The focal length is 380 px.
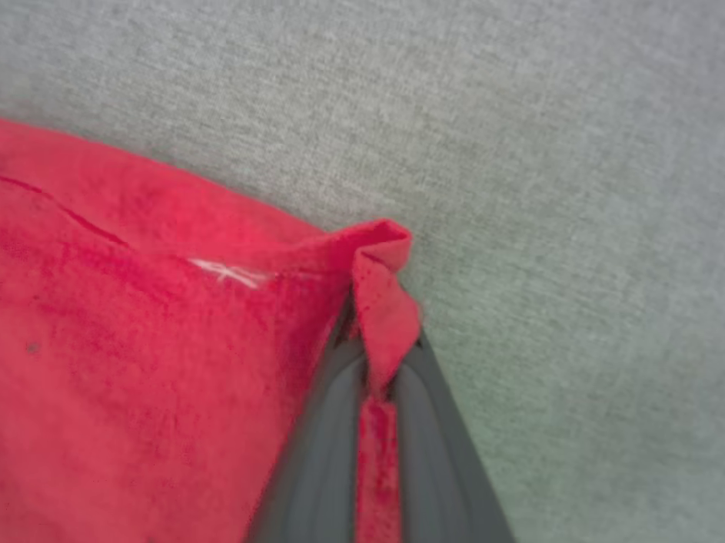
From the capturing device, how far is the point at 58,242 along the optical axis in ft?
0.322

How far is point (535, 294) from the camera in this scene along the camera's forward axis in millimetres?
108

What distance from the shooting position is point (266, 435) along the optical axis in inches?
4.01

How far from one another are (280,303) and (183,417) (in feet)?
0.135

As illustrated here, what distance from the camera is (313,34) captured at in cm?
10.2

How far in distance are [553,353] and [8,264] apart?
0.153m

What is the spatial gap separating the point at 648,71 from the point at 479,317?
3.63 inches

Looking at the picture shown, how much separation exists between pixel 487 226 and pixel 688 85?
0.264ft

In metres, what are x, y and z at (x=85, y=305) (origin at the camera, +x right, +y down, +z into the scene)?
(-0.073, 0.009, 0.100)

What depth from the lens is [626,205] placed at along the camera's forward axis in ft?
0.359

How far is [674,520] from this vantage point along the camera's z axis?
116mm

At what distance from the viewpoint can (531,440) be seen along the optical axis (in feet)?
0.364

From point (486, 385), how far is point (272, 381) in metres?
0.061

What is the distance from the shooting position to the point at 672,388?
11.3 centimetres

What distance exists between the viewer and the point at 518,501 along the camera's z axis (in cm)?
11.2

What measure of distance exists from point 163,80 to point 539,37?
10.6cm

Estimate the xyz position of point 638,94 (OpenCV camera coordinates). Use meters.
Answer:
(0.084, -0.054, 0.109)

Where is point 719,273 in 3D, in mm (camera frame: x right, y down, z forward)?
(113, 1, 113)
